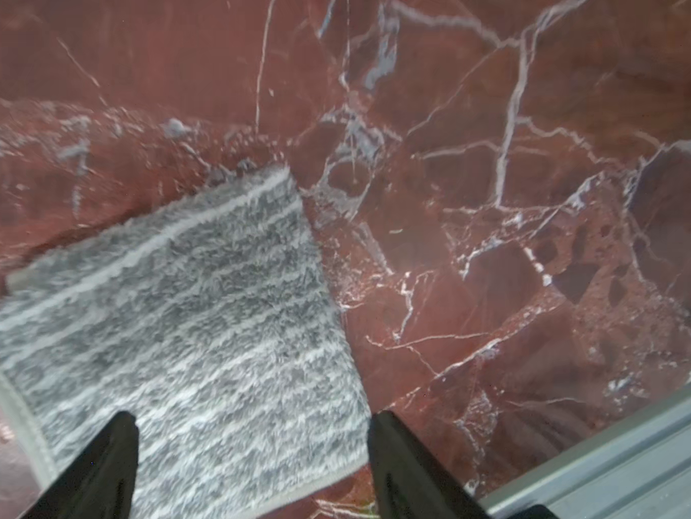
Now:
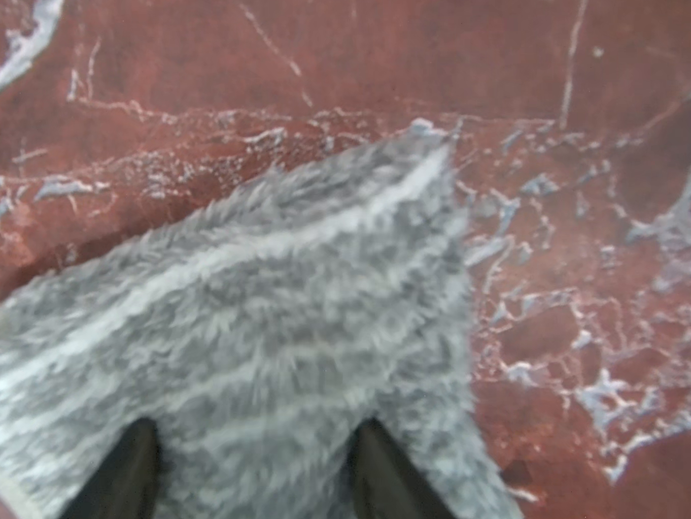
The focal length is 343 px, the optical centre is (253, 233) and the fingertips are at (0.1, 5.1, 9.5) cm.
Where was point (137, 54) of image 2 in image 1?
out of view
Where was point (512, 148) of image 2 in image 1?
[229, 141]
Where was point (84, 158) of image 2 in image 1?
out of view
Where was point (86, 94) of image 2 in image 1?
out of view
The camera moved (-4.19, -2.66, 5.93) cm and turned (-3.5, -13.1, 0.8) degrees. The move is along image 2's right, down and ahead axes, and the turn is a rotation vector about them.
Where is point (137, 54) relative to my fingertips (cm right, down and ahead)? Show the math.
In image 1: out of view, so can't triangulate
Depth ≈ 8.4 cm
Right of the camera ≈ -2.8 cm
Down from the camera ≈ -4.1 cm
Offset = (right, down, depth) - fingertips = (-2.8, -4.1, 8.4) - (0.1, 5.1, 9.5) = (-2.9, -9.2, -1.1) cm
Between the fingers? no
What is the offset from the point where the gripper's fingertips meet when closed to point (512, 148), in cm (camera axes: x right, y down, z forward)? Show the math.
In image 1: (229, 141)
Lens distortion: small
With the camera's turn undone = (229, 141) rotated by (3.5, 13.1, -0.8) degrees = (307, 117)
Parallax in x = 307 - 512 = -205 px
Pixels from centre = 307 - 253 = 54 px
Depth = (focal length × move right - pixels from centre × move ahead) / parallax = (343 × (-4.19) - 54 × 5.93) / (-205) = (-1437.17 - 320.22) / (-205) = -1757.39 / (-205) = 8.6 cm
Right of the camera = (x - centre x) × depth / focal length = (512 - 253) × 8.6 / 343 = 6.5 cm
Down from the camera = (y - centre y) × depth / focal length = (148 - 233) × 8.6 / 343 = -2.1 cm
Offset = (right, down, depth) - fingertips = (6.5, -2.1, 8.6) - (0.1, 5.1, 9.5) = (6.4, -7.2, -0.9) cm
Between the fingers? no
